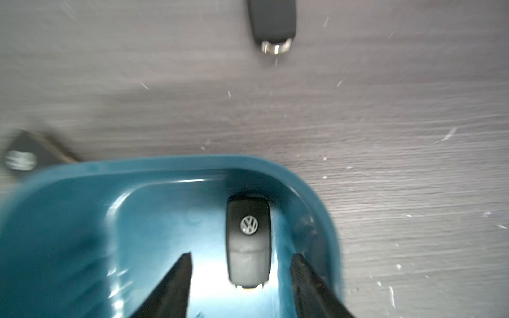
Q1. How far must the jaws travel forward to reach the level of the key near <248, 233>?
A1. Approx. 0.025 m

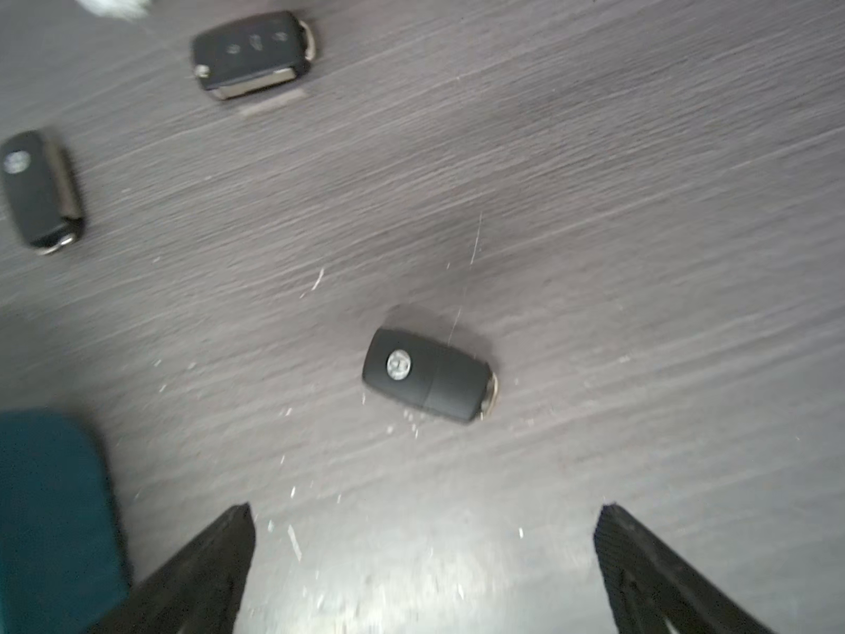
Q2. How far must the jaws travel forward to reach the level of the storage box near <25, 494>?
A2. Approx. 0.051 m

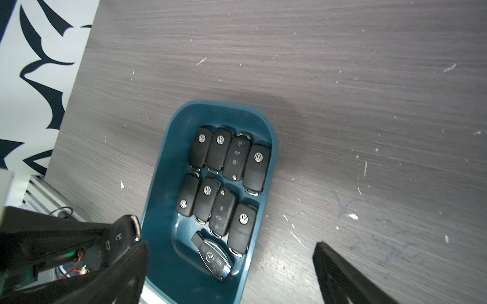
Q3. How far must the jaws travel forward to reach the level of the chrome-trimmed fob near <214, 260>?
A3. Approx. 0.097 m

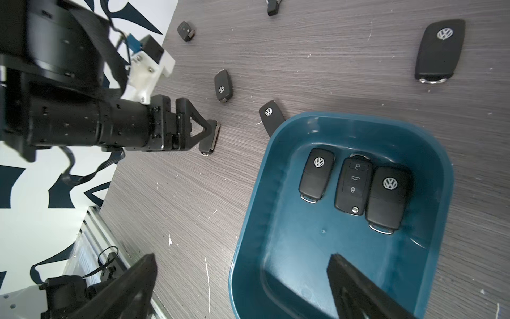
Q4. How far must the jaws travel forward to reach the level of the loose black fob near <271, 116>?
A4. Approx. 0.234 m

